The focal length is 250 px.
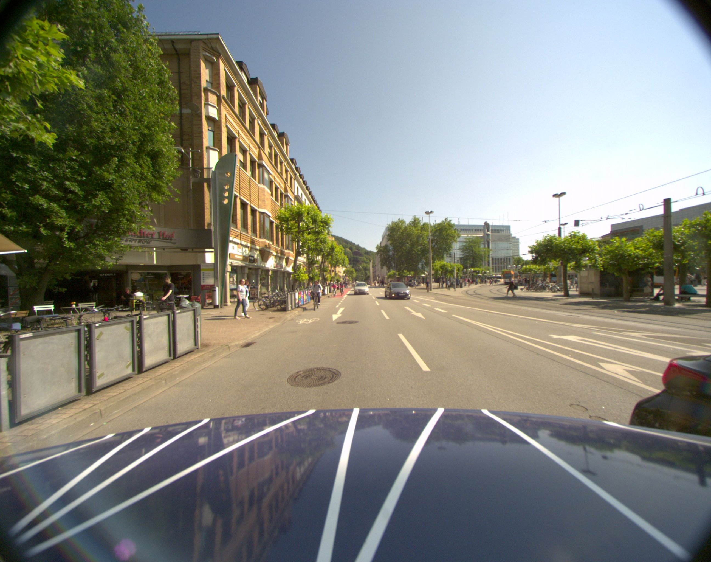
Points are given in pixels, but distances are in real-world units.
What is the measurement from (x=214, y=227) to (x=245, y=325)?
859 cm

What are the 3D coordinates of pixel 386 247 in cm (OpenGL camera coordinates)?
(796, 966, -6732)

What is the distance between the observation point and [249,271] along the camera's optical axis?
19.1 m

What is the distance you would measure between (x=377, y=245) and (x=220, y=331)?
63112 mm

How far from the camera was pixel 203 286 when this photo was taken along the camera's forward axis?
14.3 metres

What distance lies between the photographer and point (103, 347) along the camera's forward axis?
3.58m

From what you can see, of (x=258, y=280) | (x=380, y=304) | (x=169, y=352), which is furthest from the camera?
(x=258, y=280)

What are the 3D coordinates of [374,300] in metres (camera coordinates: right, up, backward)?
(1.37, -1.34, -19.44)

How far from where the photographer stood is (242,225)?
18558 millimetres

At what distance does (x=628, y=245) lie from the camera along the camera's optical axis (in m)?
16.4

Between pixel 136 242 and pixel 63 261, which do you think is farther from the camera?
pixel 136 242

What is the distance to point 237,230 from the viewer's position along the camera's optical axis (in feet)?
55.4

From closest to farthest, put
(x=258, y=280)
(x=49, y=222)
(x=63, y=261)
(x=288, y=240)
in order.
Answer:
(x=49, y=222), (x=63, y=261), (x=258, y=280), (x=288, y=240)

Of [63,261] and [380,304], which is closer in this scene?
[63,261]

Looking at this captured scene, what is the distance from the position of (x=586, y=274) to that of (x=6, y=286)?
122 feet

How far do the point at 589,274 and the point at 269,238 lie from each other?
1119 inches

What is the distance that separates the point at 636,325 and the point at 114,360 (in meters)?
5.89

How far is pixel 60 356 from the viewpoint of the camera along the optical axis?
121 inches

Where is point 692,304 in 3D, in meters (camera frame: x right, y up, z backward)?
(19.38, -1.18, -14.40)

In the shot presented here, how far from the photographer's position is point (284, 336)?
8.23m

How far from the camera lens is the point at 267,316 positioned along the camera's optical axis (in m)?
11.8

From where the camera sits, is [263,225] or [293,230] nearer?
[293,230]

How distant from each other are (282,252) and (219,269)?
41.4 ft
